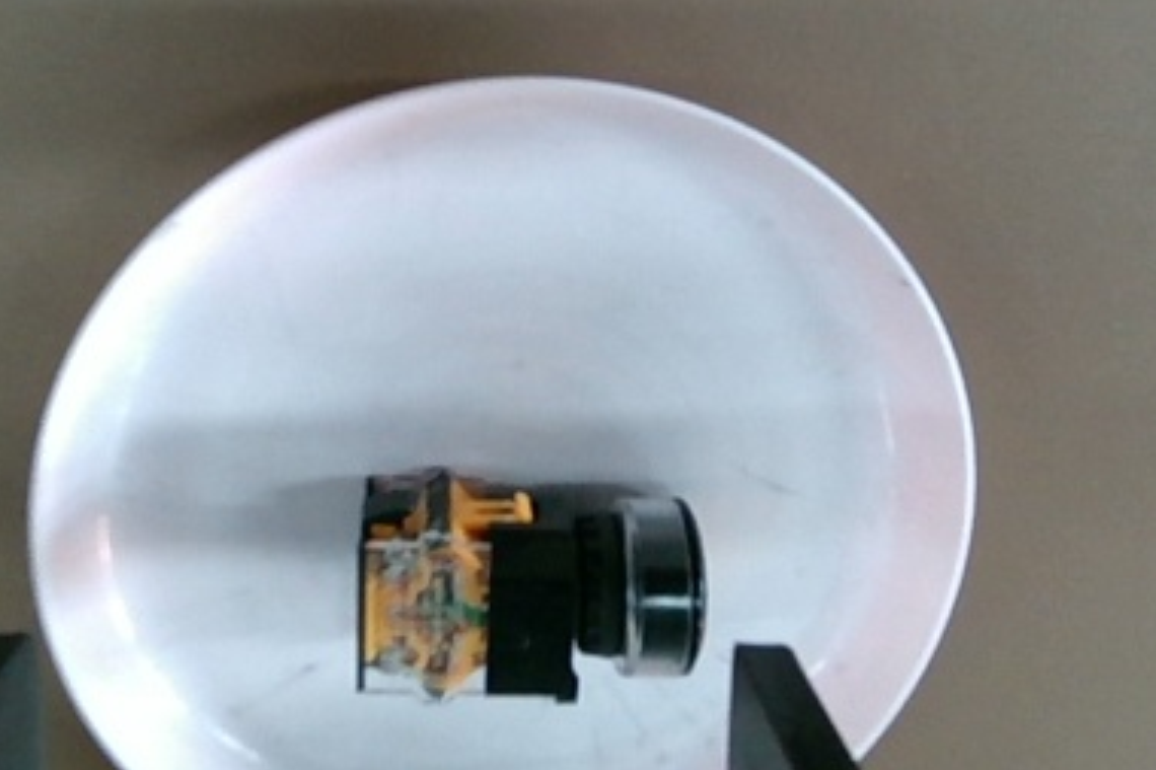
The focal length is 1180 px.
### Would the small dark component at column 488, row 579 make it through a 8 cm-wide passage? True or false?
true

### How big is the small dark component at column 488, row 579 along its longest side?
about 6.3 cm

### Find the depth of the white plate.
about 22.5 cm

